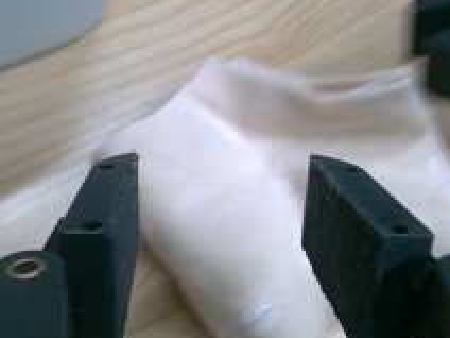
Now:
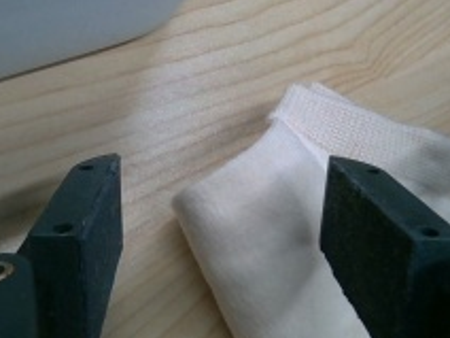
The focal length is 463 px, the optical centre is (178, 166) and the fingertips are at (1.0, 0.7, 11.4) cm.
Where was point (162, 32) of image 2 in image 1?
[87, 38]
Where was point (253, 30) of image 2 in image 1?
[174, 27]
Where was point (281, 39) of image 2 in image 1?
[200, 32]
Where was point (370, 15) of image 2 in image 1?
[283, 5]
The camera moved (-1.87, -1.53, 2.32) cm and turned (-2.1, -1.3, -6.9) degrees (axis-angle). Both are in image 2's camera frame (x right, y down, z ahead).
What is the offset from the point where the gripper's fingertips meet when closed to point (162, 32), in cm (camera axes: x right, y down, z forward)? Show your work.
Match in image 1: (87, 38)
Lens distortion: small
With the camera's turn undone = (87, 38) rotated by (2.1, 1.3, 6.9) degrees = (114, 11)
Parallax in x = 114 - 162 = -48 px
Pixels from centre = 114 - 178 = -64 px
Depth = (focal length * move right - pixels from centre * move ahead) / parallax = (463 * (-1.87) - (-64) * 2.32) / (-48) = (-865.81 - (-148.48)) / (-48) = -717.33 / (-48) = 14.9 cm
Right of the camera = (x - centre x) * depth / focal length = (162 - 178) * 14.9 / 463 = -0.5 cm
Down from the camera = (y - centre y) * depth / focal length = (32 - 166) * 14.9 / 463 = -4.3 cm
Offset = (right, down, depth) - fingertips = (-0.5, -4.3, 14.9) - (1.0, 0.7, 11.4) = (-1.5, -5.0, 3.5) cm
Between the fingers? no
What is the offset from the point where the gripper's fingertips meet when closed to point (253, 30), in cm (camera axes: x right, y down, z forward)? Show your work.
Match in image 1: (174, 27)
Lens distortion: small
With the camera's turn undone = (174, 27) rotated by (2.1, 1.3, 6.9) degrees = (202, 9)
Parallax in x = 202 - 253 = -51 px
Pixels from centre = 202 - 178 = 24 px
Depth = (focal length * move right - pixels from centre * move ahead) / parallax = (463 * (-1.87) - 24 * 2.32) / (-51) = (-865.81 - 55.68) / (-51) = -921.49 / (-51) = 18.1 cm
Right of the camera = (x - centre x) * depth / focal length = (253 - 178) * 18.1 / 463 = 2.9 cm
Down from the camera = (y - centre y) * depth / focal length = (30 - 166) * 18.1 / 463 = -5.3 cm
Offset = (right, down, depth) - fingertips = (2.9, -5.3, 18.1) - (1.0, 0.7, 11.4) = (1.9, -6.0, 6.7) cm
Between the fingers? no
